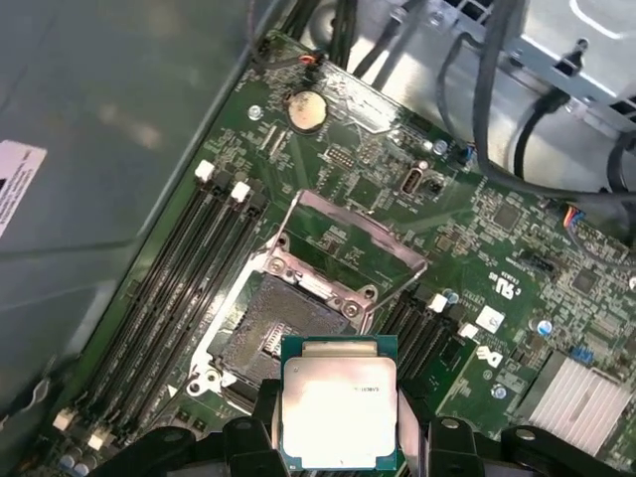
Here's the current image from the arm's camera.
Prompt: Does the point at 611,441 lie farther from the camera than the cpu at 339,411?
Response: yes

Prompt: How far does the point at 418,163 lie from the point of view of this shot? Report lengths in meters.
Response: approximately 0.204 meters

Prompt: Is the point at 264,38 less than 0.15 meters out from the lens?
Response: no

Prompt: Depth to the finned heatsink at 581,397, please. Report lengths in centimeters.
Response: approximately 21.4 centimeters

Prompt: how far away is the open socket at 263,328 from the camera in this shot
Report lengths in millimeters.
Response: approximately 213 millimeters

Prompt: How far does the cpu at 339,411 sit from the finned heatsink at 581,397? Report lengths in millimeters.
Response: approximately 155 millimeters

